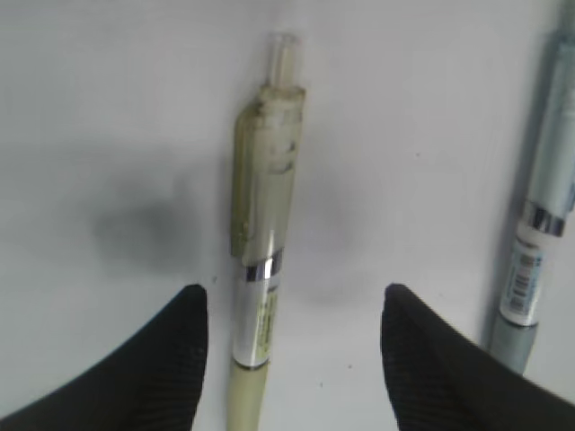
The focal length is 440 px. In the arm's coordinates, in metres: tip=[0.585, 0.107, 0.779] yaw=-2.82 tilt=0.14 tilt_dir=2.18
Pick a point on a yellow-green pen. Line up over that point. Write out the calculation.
Yellow-green pen: pixel (265, 207)
Spot straight below the gripper: (293, 281)
Error right in the image ≈ -0.009 m
Error up in the image ≈ 0.031 m
Image right, in the arm's axes = (cos(yaw), sin(yaw)) = (cos(-2.82), sin(-2.82)) = (-0.949, -0.316)
Image up, in the arm's axes = (-sin(yaw), cos(yaw)) = (0.316, -0.949)
Move = error right × image right + error up × image up = -0.009 × (-0.949, -0.316) + 0.031 × (0.316, -0.949) = (0.018, -0.027) m
Goal = tip + move = (0.585, 0.107) + (0.018, -0.027) = (0.603, 0.080) m
Distance to move = √(0.018² + (-0.027)²) = 0.032 m
Lined up before the move (within 0.02 m)? 0.032 ≥ 0.02, so no
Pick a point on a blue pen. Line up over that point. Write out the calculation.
Blue pen: pixel (543, 234)
Spot straight below the gripper: (293, 281)
Error right in the image ≈ 0.068 m
Error up in the image ≈ 0.020 m
Image right, in the arm's axes = (cos(yaw), sin(yaw)) = (cos(-2.82), sin(-2.82)) = (-0.949, -0.316)
Image up, in the arm's axes = (-sin(yaw), cos(yaw)) = (0.316, -0.949)
Move = error right × image right + error up × image up = 0.068 × (-0.949, -0.316) + 0.020 × (0.316, -0.949) = (-0.058, -0.040) m
Goal = tip + move = (0.585, 0.107) + (-0.058, -0.040) = (0.527, 0.067) m
Distance to move = √((-0.058)² + (-0.040)²) = 0.070 m
Lined up before the move (within 0.02 m)? 0.070 ≥ 0.02, so no
